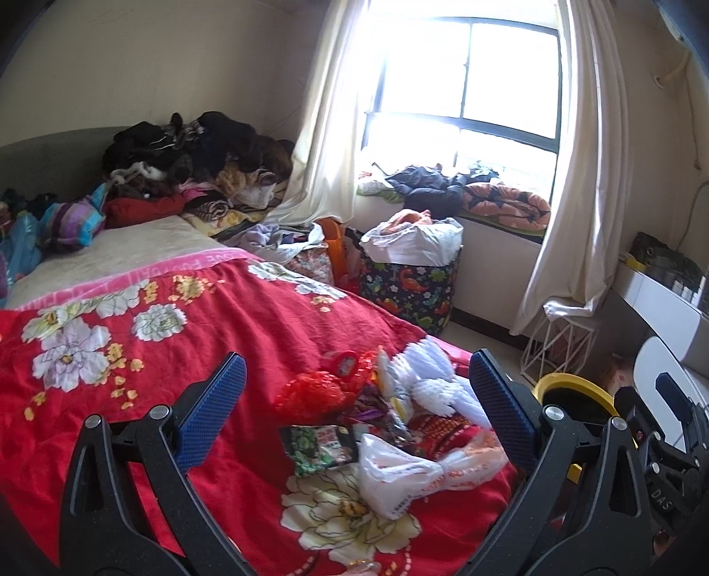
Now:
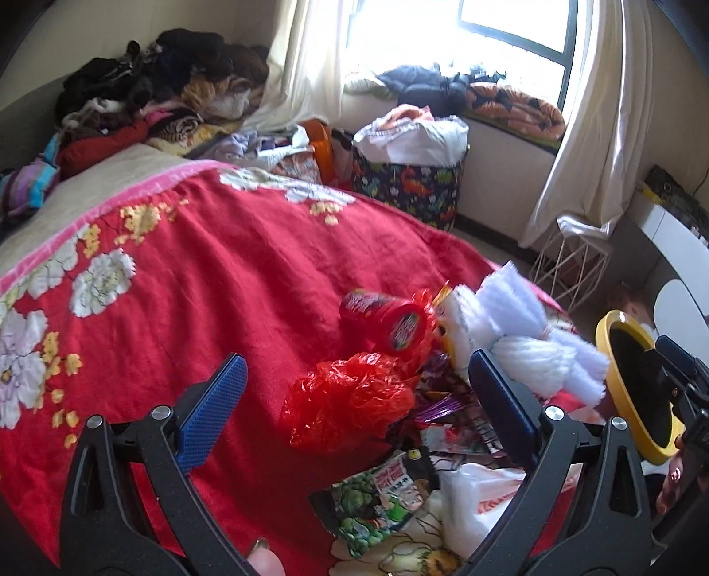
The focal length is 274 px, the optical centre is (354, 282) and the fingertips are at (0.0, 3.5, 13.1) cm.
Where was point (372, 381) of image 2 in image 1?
[321, 381]
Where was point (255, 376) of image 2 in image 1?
[261, 382]
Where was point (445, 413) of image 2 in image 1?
[369, 417]
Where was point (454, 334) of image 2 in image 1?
[383, 376]
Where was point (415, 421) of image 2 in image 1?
[350, 418]
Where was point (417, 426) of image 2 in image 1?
[350, 421]
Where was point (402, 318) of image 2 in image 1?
[344, 359]
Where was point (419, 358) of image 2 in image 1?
[356, 383]
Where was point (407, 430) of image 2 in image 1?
[344, 422]
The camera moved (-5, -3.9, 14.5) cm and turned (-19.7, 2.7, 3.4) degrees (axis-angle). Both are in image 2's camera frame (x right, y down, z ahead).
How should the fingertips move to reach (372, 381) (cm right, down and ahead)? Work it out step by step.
Same point in image 1: (321, 381)
Lens distortion: small
Corrected for the turn = (321, 381) rotated by (19.7, -2.7, -3.4) degrees = (313, 285)
Parallax in y = 285 − 381 = -96 px
Pixels from centre = 285 − 282 = 3 px
Depth = (focal length × move down − pixels from centre × move ahead) ÷ parallax = (274 × (-3.9) − 3 × 14.5) ÷ (-96) = (-1068.6 − 43.5) ÷ (-96) = -1112.1 ÷ (-96) = 11.6 cm
Right of the camera ≈ 0.8 cm
Down from the camera ≈ 4.4 cm
From the fingertips = (right, down, depth) − fingertips = (0.8, 4.4, 11.6) − (0.0, 3.5, 13.1) = (0.8, 0.9, -1.5) cm
Would the fingertips close on that exact spot? yes
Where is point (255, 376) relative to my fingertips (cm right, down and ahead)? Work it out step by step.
Same point in image 1: (261, 382)
Lens distortion: too large to triangulate
Depth ≈ 15.9 cm
Right of the camera ≈ -6.3 cm
Down from the camera ≈ 6.1 cm
From the fingertips = (right, down, depth) − fingertips = (-6.3, 6.1, 15.9) − (0.0, 3.5, 13.1) = (-6.3, 2.6, 2.8) cm
Would the fingertips close on that exact spot? no
